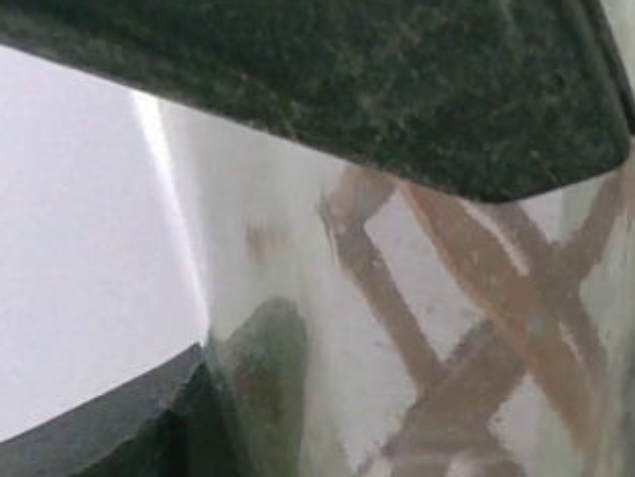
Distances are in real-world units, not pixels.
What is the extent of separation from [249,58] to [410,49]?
0.011m

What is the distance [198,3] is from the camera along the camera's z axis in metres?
0.060

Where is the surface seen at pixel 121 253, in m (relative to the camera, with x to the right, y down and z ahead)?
(-0.126, 0.010, 0.627)

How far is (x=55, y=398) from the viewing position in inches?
24.74

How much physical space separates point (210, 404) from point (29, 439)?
21 mm

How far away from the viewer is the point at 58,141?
0.620m

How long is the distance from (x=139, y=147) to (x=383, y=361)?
0.555 meters

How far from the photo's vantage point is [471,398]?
0.090 metres

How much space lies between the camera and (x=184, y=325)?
63.4 cm

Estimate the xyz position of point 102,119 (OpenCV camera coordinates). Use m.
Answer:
(-0.137, -0.079, 0.623)

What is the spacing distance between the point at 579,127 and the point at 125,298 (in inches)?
23.21

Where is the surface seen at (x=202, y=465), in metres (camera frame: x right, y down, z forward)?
(-0.011, 0.022, 0.092)

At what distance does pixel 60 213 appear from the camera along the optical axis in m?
0.622

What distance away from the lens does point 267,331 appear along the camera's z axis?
0.092 meters

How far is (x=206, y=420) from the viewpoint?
0.099 metres

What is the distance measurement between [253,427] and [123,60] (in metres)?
0.059

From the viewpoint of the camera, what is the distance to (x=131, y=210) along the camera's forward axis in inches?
24.69
